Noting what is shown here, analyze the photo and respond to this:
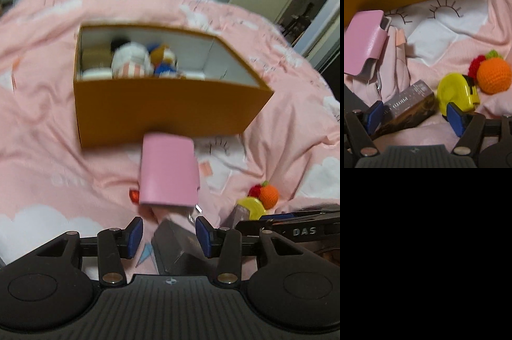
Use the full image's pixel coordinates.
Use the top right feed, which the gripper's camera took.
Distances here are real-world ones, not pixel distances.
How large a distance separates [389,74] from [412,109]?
0.061m

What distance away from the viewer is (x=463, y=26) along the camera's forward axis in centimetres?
21.4

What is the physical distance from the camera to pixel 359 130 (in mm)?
72

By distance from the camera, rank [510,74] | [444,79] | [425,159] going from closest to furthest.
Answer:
1. [425,159]
2. [510,74]
3. [444,79]

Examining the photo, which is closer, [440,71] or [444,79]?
[444,79]

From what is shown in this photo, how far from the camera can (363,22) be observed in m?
0.208

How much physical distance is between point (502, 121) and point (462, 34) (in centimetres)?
16.0

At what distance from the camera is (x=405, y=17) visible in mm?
240

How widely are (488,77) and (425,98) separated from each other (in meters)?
0.071

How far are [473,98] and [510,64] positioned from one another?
2.43 inches

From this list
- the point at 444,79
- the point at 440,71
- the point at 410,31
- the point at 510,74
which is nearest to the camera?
the point at 510,74

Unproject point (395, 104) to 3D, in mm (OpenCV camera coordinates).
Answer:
(-34, 22, 164)

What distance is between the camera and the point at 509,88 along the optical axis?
0.543 ft

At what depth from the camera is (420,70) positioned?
222mm

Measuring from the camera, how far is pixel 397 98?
16.7cm

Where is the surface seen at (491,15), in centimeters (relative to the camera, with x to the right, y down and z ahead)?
(9.3, -9.6, 19.9)

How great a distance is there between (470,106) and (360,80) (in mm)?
149

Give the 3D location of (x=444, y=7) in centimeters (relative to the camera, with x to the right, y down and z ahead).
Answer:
(2.7, -11.8, 22.5)

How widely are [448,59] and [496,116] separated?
0.355 ft

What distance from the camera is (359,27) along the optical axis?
0.208 m

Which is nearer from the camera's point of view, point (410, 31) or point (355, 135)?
point (355, 135)

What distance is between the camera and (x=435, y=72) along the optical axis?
0.709ft

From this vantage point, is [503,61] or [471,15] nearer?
[503,61]
